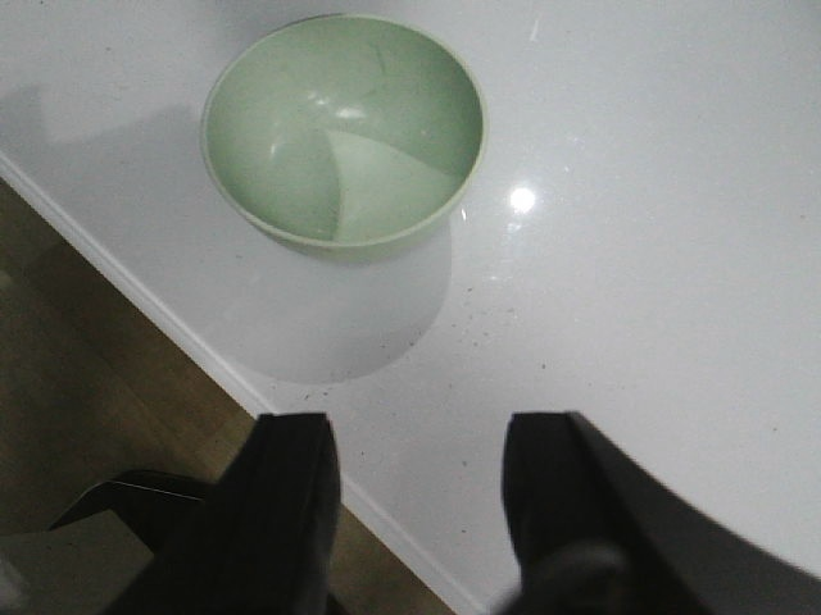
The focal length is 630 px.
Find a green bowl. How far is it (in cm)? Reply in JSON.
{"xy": [343, 131], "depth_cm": 34.3}
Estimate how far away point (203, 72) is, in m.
0.390
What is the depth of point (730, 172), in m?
0.348
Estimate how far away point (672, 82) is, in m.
0.376
